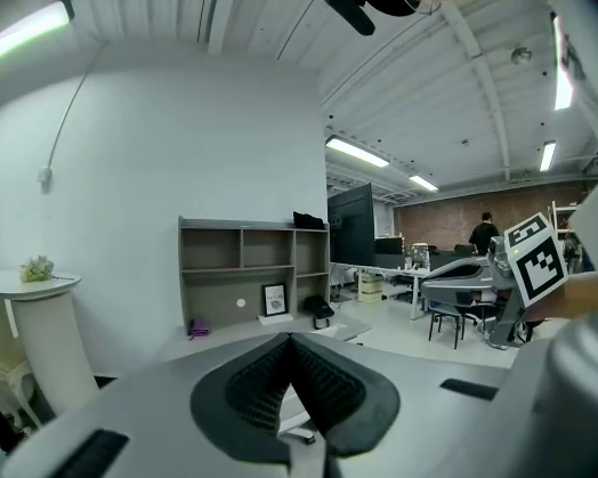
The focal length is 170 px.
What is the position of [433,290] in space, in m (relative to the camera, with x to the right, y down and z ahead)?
(0.180, 0.067, 0.193)

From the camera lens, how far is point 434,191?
425.1 cm

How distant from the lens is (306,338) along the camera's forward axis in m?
0.098

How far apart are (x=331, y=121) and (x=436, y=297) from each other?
8.833 ft

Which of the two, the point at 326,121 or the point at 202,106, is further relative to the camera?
the point at 326,121

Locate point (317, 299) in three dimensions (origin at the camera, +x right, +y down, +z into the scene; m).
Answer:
(0.130, 0.414, 1.134)

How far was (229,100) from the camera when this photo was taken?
956mm

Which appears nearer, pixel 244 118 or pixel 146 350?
pixel 146 350

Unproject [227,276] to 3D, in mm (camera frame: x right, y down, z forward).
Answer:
(-409, 215, 927)

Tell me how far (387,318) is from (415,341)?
0.733 metres

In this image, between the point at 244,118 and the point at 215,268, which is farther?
the point at 244,118

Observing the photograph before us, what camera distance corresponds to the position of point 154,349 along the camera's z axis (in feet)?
2.277

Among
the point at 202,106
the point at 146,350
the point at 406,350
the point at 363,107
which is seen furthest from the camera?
the point at 363,107

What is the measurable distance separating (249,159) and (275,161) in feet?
0.590

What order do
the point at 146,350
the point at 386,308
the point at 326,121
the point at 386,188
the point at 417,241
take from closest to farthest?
the point at 146,350, the point at 326,121, the point at 386,308, the point at 386,188, the point at 417,241

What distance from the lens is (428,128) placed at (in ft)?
6.690

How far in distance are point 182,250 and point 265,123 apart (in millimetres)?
990

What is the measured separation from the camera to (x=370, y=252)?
53.99 inches

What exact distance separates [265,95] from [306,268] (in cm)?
133.8

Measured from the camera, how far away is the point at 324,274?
1.150m

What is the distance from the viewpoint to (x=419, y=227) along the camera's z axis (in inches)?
185.38

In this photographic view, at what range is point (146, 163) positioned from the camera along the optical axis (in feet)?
2.386

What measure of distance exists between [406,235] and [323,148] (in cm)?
496.3
